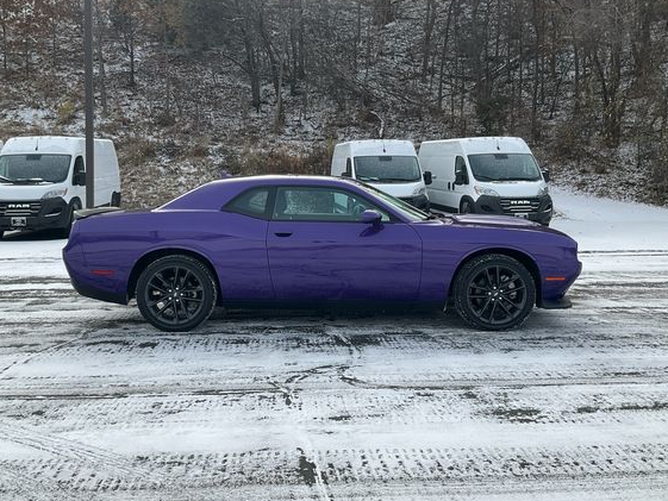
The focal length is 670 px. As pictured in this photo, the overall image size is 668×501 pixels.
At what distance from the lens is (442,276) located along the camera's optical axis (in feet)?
20.5

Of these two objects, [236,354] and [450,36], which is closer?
[236,354]

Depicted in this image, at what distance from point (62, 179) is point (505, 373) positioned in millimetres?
12543

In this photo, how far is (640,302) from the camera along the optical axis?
7.87m

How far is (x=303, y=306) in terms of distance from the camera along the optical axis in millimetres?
6326

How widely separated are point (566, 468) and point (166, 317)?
3962mm

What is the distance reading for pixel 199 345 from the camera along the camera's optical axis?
5.89 metres

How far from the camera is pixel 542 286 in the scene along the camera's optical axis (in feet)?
20.9

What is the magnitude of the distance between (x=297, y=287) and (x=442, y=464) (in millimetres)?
2820

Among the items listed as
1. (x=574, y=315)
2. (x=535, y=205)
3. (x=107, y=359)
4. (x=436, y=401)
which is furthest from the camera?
(x=535, y=205)

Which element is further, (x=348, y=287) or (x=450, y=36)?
(x=450, y=36)

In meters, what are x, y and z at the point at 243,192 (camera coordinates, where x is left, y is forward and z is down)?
(0.88, 6.44, -0.56)

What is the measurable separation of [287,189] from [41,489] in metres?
3.71

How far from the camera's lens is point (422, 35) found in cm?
3952

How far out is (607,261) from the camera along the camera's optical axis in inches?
449

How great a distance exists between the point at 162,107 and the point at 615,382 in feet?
99.0

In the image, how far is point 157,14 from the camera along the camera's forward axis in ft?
117

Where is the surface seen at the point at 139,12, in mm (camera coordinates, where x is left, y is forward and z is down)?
(10589, 36235, -12987)

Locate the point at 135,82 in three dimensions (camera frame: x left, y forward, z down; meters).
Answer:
(10.33, 34.49, -8.72)

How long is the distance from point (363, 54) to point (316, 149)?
14.1 metres

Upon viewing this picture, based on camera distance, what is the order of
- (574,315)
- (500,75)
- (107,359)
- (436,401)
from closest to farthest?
(436,401), (107,359), (574,315), (500,75)

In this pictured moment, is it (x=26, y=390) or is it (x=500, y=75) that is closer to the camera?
(x=26, y=390)

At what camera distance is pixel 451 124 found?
31.8 metres
